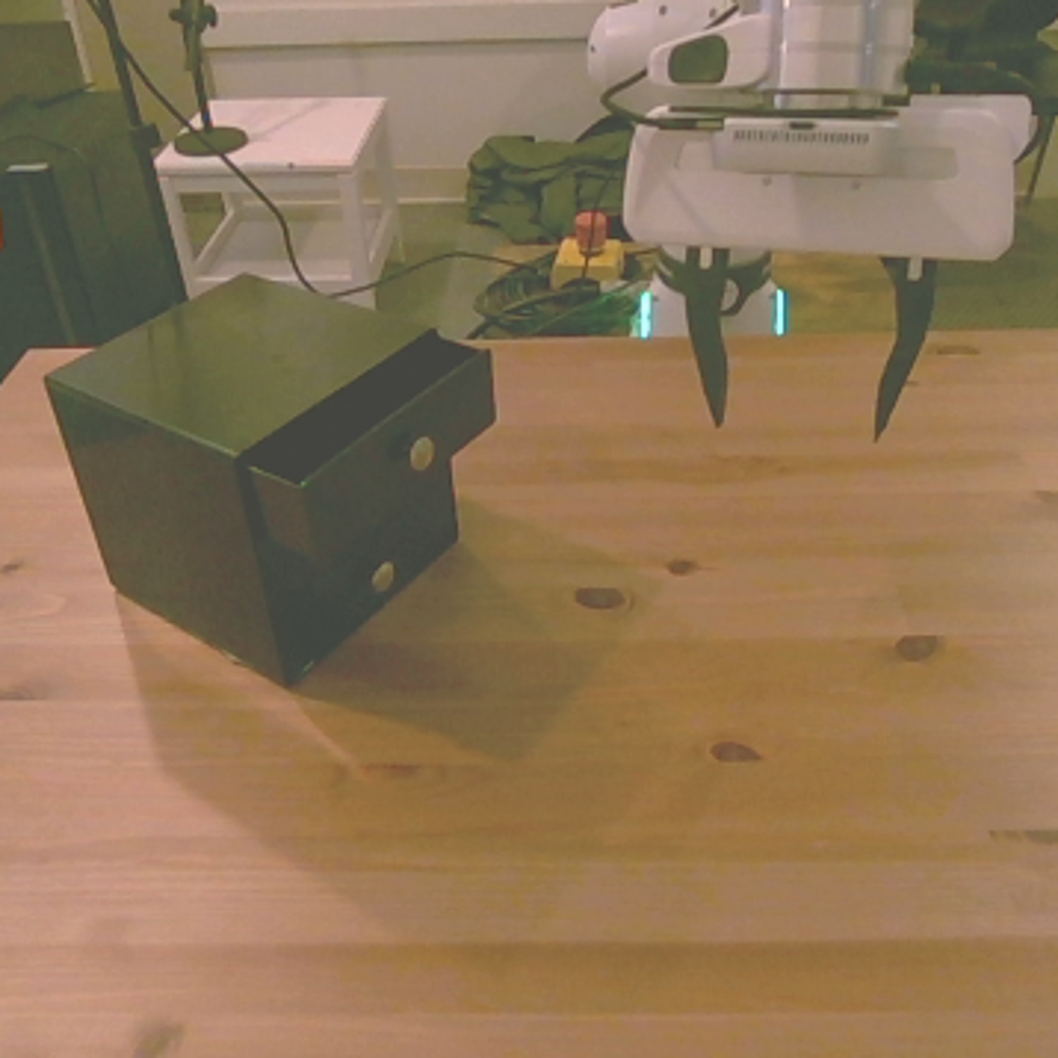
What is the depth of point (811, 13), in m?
0.547
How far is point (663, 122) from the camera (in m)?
0.599
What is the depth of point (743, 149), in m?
0.599
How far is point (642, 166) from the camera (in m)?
0.612
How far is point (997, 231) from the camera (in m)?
0.565
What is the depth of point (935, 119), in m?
0.563
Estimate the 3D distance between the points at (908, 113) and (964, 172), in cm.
4.0
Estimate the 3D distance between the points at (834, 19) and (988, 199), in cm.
11.5
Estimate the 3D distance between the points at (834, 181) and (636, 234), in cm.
10.7
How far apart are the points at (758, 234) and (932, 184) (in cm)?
8.9
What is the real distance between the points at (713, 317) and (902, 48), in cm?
16.3
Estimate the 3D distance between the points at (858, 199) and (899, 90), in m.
0.055
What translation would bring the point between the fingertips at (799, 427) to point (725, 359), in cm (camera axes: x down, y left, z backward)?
-3.7, 4.2, 0.6
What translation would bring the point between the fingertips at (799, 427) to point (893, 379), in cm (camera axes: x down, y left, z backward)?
-2.5, -4.2, 3.3
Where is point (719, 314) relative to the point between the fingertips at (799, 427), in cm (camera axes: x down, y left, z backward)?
-6.1, 4.6, 1.0
